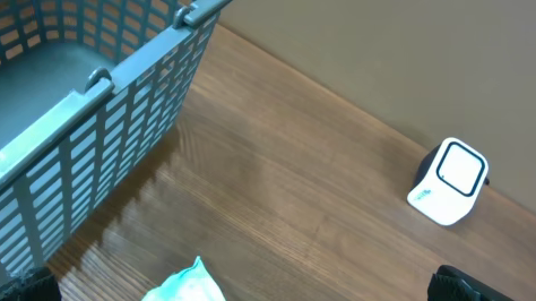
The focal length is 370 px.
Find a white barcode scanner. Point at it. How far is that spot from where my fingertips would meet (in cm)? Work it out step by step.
Where the fingertips would meet: at (244, 286), depth ≈ 9.5 cm
White barcode scanner: at (452, 173), depth ≈ 60.5 cm
Forward = object depth - fingertip depth = 60.5 - 9.5 = 51.0 cm
Right of the fingertips ≈ 34.1 cm
Down from the fingertips ≈ -0.6 cm
Total distance = √(forward² + right² + down²) = √(51.0² + 34.1² + (-0.6)²) = 61.4 cm
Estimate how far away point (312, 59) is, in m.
0.727
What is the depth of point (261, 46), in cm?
76.1
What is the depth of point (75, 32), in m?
0.551
